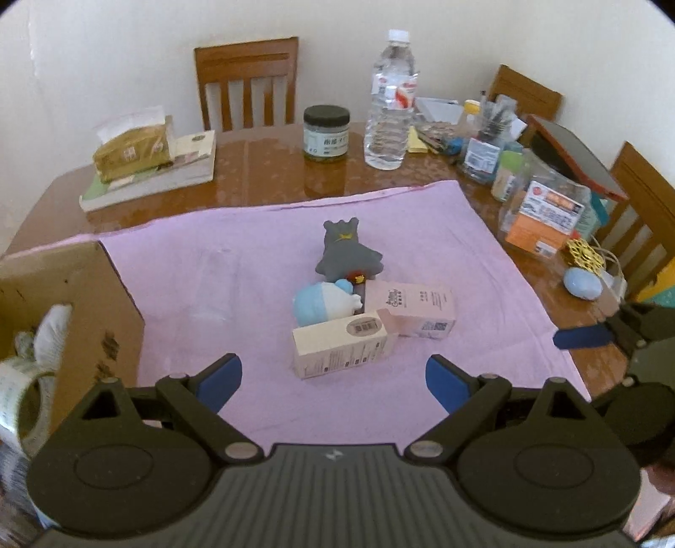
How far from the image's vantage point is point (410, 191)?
42.5cm

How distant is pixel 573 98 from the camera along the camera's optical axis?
740 mm

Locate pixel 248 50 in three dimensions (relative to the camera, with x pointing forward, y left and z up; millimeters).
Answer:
(882, 308, 847)

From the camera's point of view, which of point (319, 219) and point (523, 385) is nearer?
point (523, 385)

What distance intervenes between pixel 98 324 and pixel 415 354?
0.842 feet

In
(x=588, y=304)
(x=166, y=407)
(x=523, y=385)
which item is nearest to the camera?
(x=166, y=407)

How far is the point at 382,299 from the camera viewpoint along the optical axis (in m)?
0.27

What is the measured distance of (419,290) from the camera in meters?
0.27

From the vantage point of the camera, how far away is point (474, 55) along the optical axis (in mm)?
1025

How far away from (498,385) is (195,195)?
0.44 meters

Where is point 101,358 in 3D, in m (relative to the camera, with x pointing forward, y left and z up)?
(0.176, 0.166, -0.054)

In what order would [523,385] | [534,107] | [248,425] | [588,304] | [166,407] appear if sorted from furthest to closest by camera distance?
[534,107], [588,304], [523,385], [248,425], [166,407]

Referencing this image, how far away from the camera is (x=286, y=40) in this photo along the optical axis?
879 millimetres

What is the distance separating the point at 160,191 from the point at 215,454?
1.527 ft

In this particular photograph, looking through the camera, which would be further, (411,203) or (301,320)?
(411,203)

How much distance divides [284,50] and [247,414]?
1.17 m

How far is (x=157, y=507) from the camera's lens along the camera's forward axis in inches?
1.53

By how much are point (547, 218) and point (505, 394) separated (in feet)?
1.08

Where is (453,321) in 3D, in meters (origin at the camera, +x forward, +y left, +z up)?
(0.253, -0.102, -0.032)

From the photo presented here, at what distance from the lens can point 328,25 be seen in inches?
35.11

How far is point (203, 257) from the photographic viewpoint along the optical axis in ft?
1.07

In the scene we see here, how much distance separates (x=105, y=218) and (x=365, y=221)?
1.254 ft

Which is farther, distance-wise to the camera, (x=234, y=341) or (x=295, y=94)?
(x=295, y=94)
